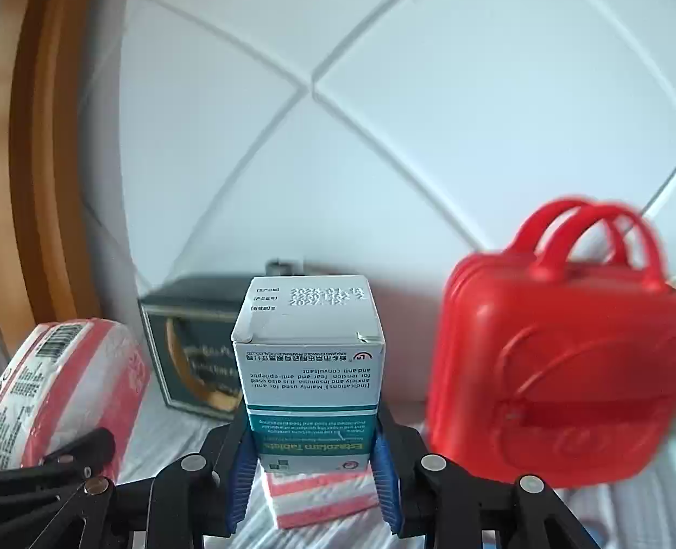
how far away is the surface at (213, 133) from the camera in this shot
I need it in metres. 0.429
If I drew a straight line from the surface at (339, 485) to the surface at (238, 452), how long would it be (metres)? 0.251
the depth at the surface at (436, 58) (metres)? 0.337
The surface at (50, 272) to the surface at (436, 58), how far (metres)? 0.715
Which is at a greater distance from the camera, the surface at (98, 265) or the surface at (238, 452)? surface at (98, 265)
